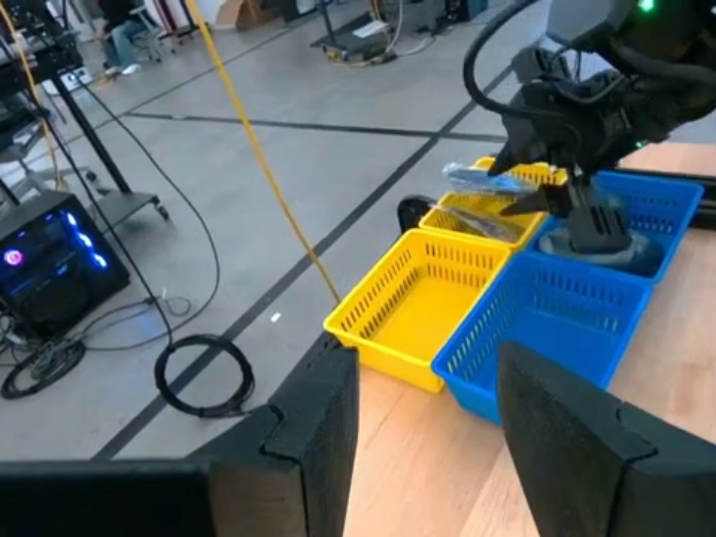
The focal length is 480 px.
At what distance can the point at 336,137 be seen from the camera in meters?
2.99

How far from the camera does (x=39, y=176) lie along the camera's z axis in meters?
3.10

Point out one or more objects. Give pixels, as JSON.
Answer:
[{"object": "clear packet", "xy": [495, 179]}]

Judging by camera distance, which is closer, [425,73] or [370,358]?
[370,358]

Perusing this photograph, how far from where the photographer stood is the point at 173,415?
1564 millimetres

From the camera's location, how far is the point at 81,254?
6.930ft

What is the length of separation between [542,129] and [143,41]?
6494 mm

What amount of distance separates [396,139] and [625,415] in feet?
9.22

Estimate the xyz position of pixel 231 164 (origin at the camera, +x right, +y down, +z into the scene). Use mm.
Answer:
(-780, -644, 3046)

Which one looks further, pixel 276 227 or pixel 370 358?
pixel 276 227

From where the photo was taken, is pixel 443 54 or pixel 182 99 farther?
pixel 182 99

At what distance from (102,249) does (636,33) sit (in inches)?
90.72

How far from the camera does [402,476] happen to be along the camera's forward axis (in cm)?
35.1

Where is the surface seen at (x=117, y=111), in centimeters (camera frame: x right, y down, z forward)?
(-228.1, -149.4, 467.7)

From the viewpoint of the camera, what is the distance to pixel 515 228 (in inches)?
18.75

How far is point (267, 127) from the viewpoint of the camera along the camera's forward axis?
341.2 centimetres

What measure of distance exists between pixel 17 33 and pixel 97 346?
4.188 feet

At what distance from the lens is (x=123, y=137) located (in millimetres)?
3950
